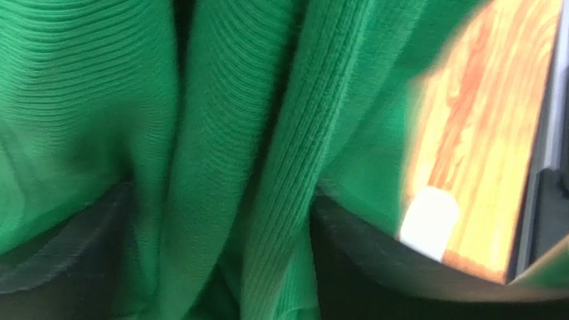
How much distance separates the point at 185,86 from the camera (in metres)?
0.100

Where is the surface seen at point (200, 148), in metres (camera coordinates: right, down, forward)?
(-0.018, -0.002, 0.103)

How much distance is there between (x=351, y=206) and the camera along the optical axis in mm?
136

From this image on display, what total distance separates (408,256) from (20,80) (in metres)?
0.078

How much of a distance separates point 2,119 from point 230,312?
82 mm

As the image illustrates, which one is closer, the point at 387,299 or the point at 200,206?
the point at 387,299

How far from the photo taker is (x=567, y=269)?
0.103 meters

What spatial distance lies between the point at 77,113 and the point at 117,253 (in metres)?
0.044

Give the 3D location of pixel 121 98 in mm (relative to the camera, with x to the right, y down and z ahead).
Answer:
(-33, -12, 95)

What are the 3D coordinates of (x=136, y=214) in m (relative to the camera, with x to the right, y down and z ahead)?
(-0.039, 0.014, 0.125)

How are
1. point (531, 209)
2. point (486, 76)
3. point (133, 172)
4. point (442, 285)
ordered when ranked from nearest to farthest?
point (442, 285) → point (133, 172) → point (531, 209) → point (486, 76)

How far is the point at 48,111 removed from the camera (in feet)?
0.302

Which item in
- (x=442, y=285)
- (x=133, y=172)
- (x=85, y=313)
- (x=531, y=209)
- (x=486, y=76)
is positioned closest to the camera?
(x=442, y=285)

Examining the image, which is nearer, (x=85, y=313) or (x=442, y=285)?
(x=442, y=285)

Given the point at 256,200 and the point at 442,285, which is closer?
the point at 442,285

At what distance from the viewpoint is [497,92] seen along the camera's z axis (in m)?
0.493

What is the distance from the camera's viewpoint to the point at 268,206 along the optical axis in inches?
4.35

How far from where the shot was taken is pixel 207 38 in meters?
0.089

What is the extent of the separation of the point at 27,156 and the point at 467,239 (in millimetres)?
335

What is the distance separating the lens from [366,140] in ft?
0.398

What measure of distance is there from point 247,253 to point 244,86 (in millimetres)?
46

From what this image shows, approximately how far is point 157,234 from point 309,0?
0.243ft

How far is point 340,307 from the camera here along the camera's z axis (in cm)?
10.6
